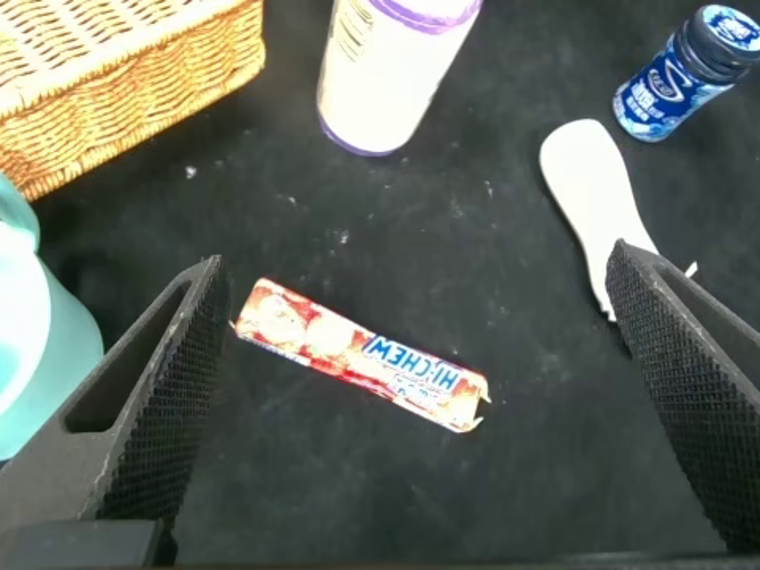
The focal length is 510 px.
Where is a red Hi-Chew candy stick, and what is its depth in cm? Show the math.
Location: (285, 323)
Endpoints: (246, 305), (475, 405)
Span in the image = √((475 − 246)² + (405 − 305)²) = 250 px
True span ≈ 12.3 cm
Depth = focal length × true span / span in the image = 510 × 12.3 / 250 = 25.1 cm
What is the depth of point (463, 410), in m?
0.252
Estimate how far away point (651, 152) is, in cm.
36.3
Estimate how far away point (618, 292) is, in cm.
11.5
